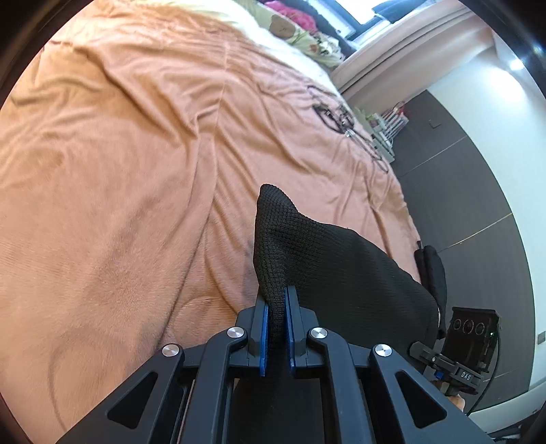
The point at x=316, y=135 has a depth from the camera of 15.5 inches.
Of the point at x=169, y=175 and the point at x=253, y=143, the more distant from the viewpoint is the point at x=253, y=143.
The direct distance between the point at x=253, y=143 and the point at x=316, y=135 works out to 7.3 inches.
Looking at the point at x=425, y=133 and the point at x=152, y=106, the camera sits closer to the point at x=152, y=106.
Along the camera's viewing axis, the point at x=203, y=227 is 6.8 inches out.
Along the camera's viewing axis, the point at x=178, y=227 is 6.3 inches out.
